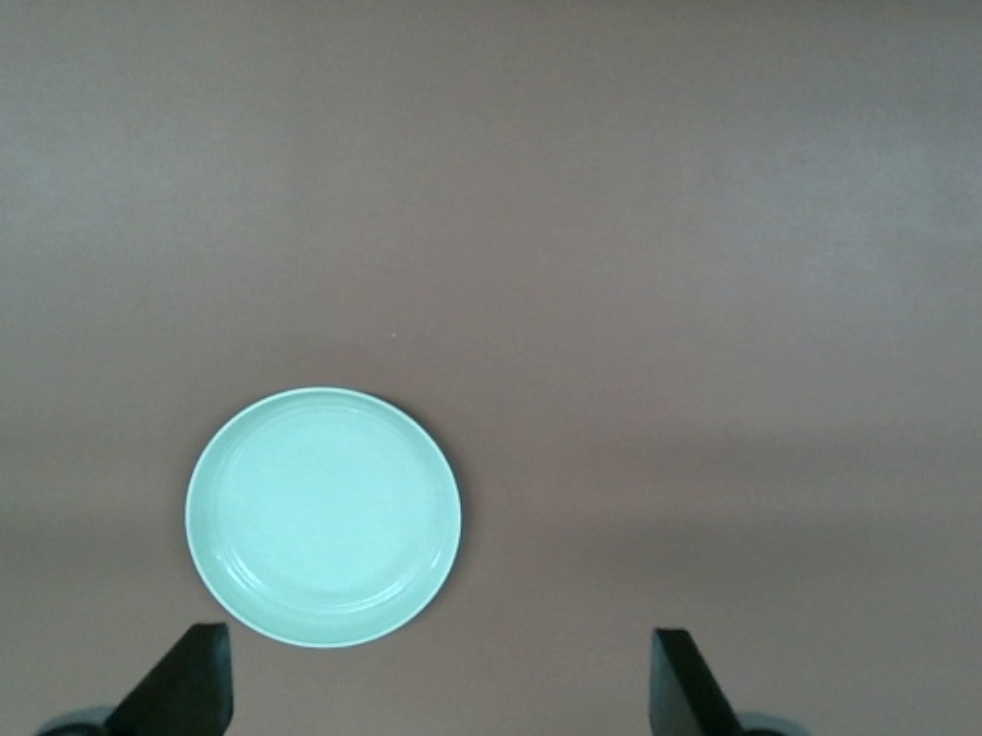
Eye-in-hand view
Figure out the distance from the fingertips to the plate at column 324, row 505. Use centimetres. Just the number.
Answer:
40.0
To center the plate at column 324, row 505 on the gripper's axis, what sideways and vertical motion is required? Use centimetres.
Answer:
11.5 to the left, then 7.7 down
